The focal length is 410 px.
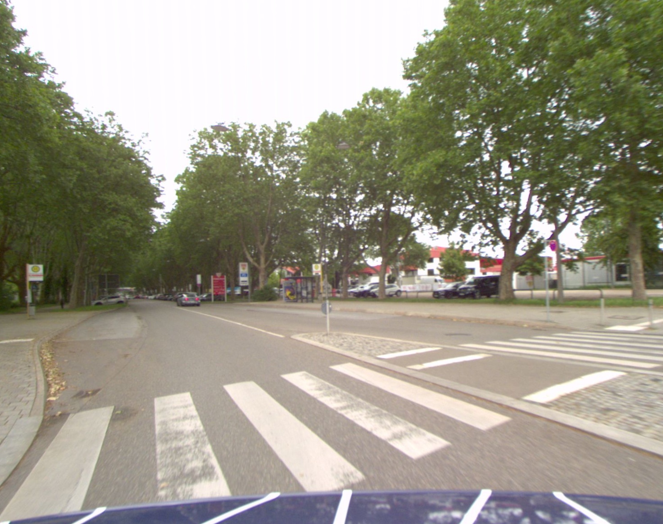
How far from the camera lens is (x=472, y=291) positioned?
33259 millimetres

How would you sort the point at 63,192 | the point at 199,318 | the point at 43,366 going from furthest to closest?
the point at 63,192
the point at 199,318
the point at 43,366

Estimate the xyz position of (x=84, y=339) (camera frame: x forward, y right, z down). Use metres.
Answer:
(16.26, -9.57, 3.05)

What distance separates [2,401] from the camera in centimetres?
643

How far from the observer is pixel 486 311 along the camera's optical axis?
72.1 ft

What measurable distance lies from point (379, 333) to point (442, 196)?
13498mm

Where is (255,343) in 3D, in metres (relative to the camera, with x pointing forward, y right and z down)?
(12.47, -2.28, 2.49)

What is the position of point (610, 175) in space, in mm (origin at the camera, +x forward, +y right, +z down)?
(17314, 11971, -3672)

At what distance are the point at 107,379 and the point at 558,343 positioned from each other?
1170 centimetres

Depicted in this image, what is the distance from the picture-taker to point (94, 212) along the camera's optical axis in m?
40.8

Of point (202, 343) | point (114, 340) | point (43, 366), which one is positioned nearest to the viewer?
point (43, 366)

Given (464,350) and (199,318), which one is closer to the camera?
(464,350)

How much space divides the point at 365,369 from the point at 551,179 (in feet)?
57.3

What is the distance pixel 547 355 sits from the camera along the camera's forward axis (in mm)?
9466

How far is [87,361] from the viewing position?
35.3ft

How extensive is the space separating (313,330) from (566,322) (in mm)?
9838

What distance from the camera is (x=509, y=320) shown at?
17.3m

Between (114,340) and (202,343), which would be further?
(114,340)

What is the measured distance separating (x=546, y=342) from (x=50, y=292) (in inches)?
3267

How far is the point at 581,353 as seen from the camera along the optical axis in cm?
969

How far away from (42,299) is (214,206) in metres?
40.4

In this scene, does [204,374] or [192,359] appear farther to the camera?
[192,359]

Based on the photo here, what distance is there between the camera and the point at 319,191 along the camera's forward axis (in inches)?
1423
